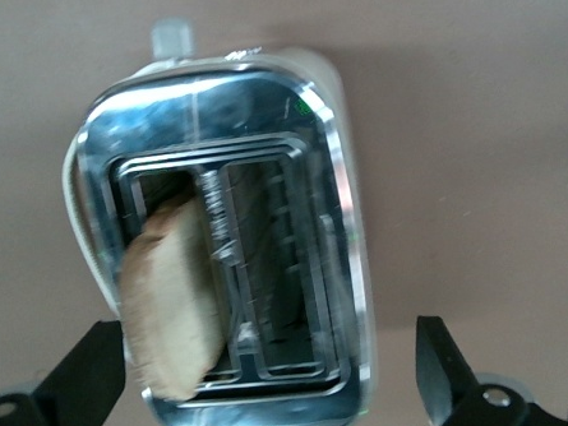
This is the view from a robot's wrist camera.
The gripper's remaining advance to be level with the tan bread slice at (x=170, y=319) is 9.6 cm.
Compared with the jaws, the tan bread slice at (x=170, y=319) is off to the left.
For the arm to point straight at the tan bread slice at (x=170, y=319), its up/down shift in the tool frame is 4.1 cm down.
